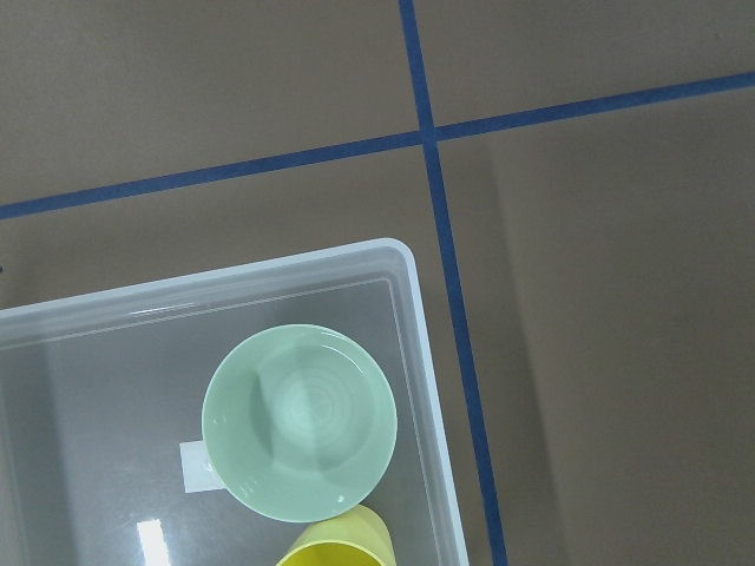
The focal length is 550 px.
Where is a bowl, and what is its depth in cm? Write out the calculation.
Location: (300, 423)
Edge pixels: (299, 324), (299, 522)
Span in the image = 522 - 324 = 198 px
Actual span: about 12.3 cm
Depth = focal length * actual span / span in the image = 550 * 12.3 / 198 = 34.2 cm
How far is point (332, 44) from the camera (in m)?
0.386
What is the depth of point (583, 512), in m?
0.373
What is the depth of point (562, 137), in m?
0.378
